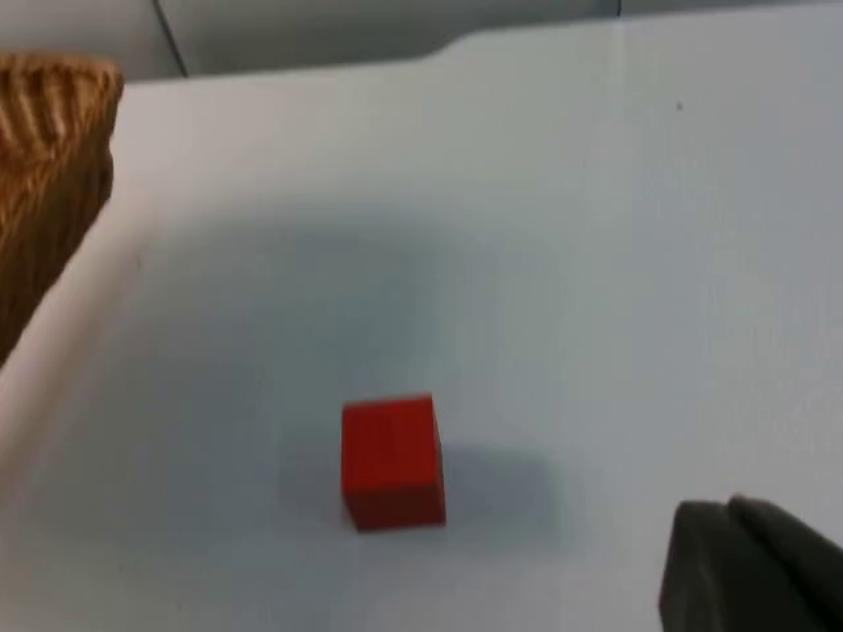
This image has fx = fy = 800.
How broad is the cube at pixel (391, 461)? I need it in inches.

2.0

Looking at this photo, what's the depth of the cube at pixel (391, 461)? I need it in inches.

15.9

